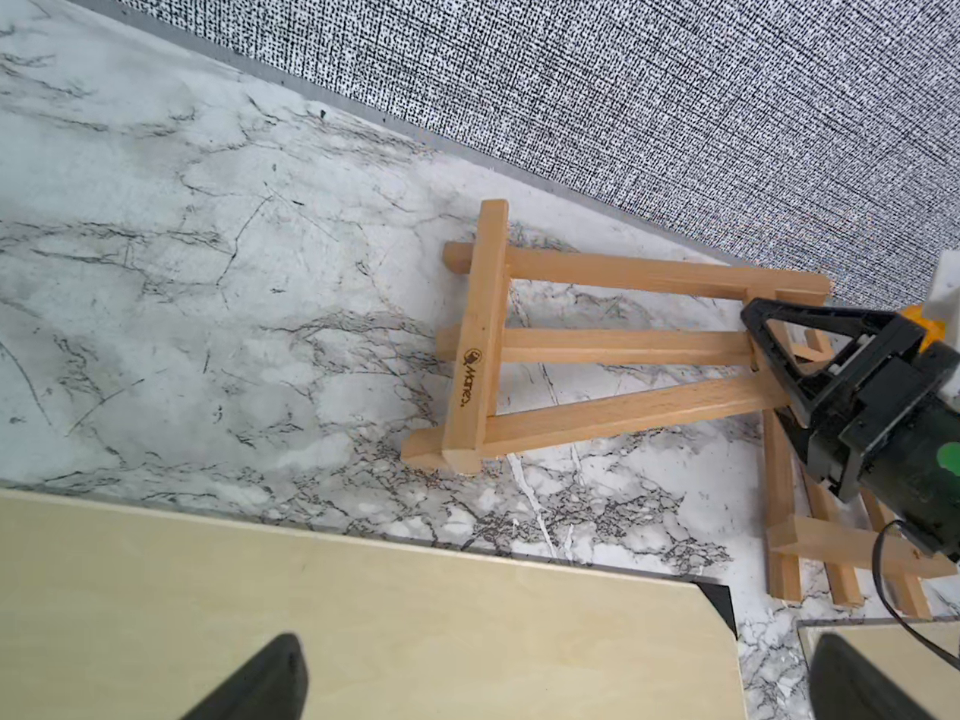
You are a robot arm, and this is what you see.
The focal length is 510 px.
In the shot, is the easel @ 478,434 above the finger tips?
yes

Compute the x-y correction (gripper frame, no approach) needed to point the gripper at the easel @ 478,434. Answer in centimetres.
left 3.5 / down 5.9

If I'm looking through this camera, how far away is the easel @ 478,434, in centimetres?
26.3

